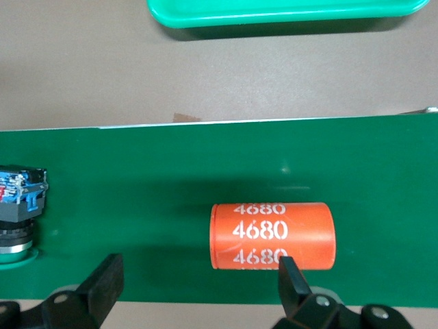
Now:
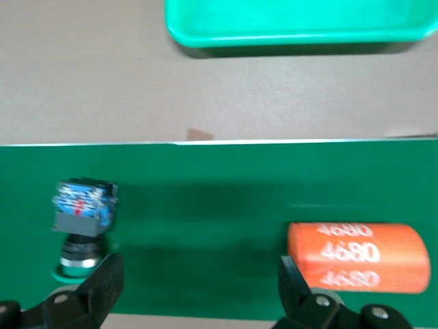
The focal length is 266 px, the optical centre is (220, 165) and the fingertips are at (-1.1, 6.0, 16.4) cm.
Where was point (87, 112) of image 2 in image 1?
[70, 99]
